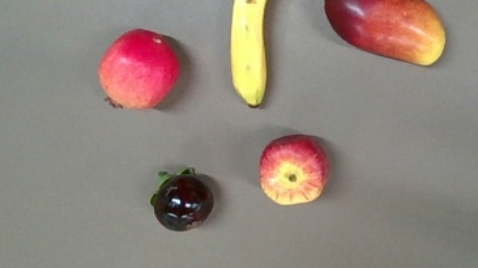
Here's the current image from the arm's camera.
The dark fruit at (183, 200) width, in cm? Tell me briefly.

From the image, the width of the dark fruit at (183, 200) is estimated at 6.2 centimetres.

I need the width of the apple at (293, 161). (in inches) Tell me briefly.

To grasp the apple at (293, 161), the gripper must open about 2.6 inches.

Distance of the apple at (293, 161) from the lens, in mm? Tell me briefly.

The apple at (293, 161) lies at roughly 480 millimetres from the camera.

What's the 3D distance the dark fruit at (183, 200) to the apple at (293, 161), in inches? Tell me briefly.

The straight-line distance between the dark fruit at (183, 200) and the apple at (293, 161) is 4.9 inches.

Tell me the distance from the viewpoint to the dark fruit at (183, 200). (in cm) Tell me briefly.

The dark fruit at (183, 200) is at a depth of 51.3 centimetres.

